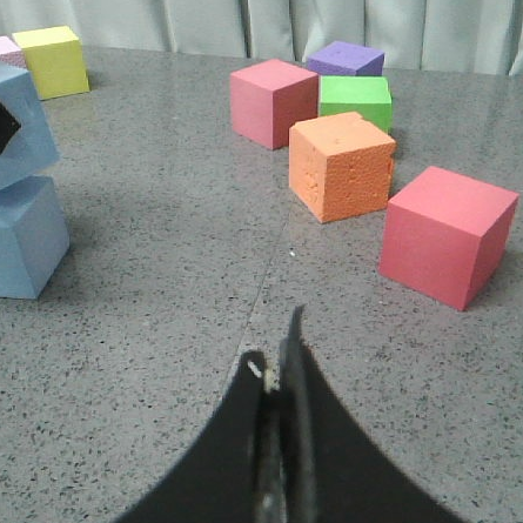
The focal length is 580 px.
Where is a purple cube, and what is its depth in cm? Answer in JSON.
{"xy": [342, 58], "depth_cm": 58.5}
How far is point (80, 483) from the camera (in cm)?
27.9
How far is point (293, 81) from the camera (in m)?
0.53
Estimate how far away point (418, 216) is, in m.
0.36
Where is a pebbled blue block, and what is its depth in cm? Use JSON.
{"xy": [0, 246], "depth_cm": 35.8}
